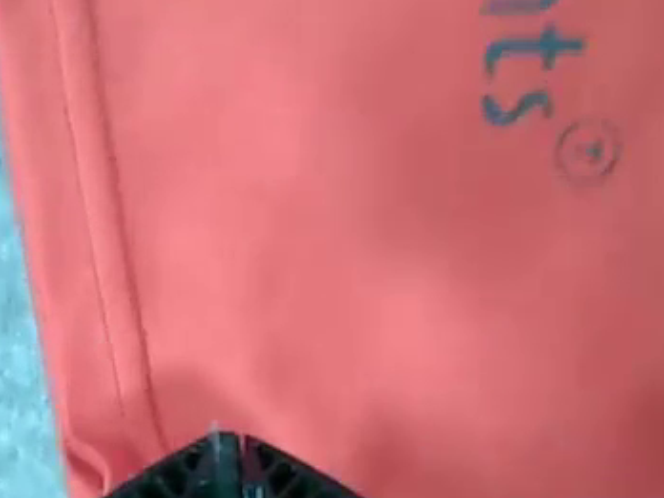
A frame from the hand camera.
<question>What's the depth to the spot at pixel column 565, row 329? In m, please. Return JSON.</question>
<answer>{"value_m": 0.17}</answer>
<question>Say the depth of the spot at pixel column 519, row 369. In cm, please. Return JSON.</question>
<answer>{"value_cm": 17}</answer>
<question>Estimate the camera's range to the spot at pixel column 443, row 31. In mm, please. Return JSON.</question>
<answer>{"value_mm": 156}</answer>
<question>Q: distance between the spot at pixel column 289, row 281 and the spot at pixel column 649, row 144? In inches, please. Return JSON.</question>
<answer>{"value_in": 3}</answer>
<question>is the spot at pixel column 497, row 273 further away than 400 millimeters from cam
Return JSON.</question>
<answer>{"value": false}</answer>
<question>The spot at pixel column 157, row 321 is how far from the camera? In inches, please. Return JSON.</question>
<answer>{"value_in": 7}</answer>
